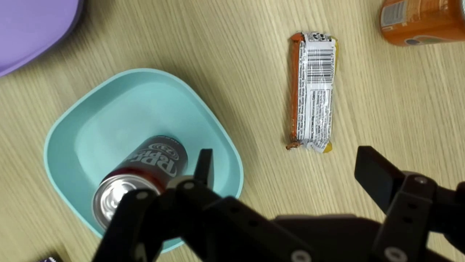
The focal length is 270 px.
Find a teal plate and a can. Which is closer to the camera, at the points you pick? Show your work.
Teal plate: at (142, 104), depth ≈ 28.8 cm
Can: at (154, 165), depth ≈ 21.5 cm
Comparison: 21.5 < 28.8
Answer: can
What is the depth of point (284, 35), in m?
0.275
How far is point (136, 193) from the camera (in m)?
0.107
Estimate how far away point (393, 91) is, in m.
0.288
